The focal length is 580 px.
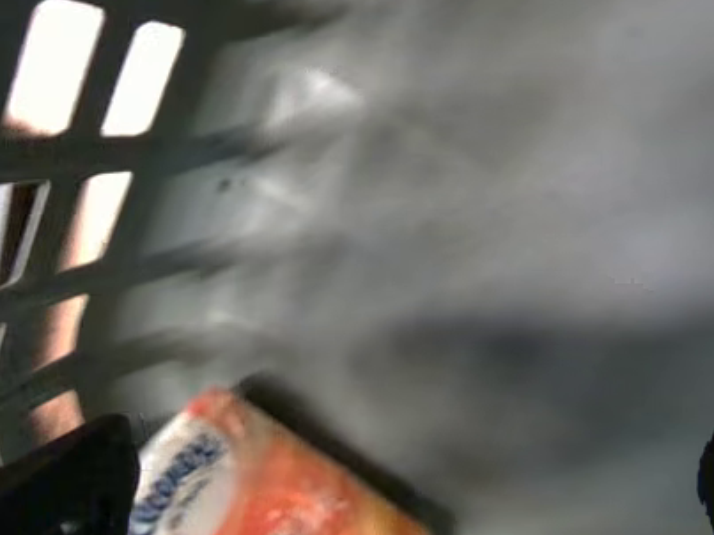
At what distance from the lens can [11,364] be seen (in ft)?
0.46

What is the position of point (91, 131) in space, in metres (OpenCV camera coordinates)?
(-0.053, -0.027, 0.120)

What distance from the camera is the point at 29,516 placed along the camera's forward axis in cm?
7.7

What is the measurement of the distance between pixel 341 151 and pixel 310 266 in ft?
0.11

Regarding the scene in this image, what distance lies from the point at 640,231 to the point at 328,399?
0.313 ft

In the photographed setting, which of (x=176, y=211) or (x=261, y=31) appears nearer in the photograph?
(x=261, y=31)

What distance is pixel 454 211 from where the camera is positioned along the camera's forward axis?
0.14 metres

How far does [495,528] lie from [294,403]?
0.223ft

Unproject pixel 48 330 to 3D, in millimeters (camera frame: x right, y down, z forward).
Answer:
(-75, 15, 150)

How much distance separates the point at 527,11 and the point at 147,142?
0.09m

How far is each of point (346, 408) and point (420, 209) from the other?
0.06 meters

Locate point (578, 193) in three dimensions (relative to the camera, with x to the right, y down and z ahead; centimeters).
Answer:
(5.2, -1.7, 13.1)

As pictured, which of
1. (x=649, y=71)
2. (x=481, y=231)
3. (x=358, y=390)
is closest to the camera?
(x=649, y=71)

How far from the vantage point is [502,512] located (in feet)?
0.53

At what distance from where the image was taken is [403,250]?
147 millimetres

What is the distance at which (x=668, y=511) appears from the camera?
0.483 feet

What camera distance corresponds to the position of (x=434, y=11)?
127mm

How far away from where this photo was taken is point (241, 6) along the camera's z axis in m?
0.13

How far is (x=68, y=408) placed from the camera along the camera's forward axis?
16.5 centimetres

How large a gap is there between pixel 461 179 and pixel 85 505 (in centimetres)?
9.8

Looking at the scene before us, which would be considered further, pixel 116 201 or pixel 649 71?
pixel 116 201

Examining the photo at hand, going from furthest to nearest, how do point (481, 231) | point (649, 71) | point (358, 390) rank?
point (358, 390), point (481, 231), point (649, 71)
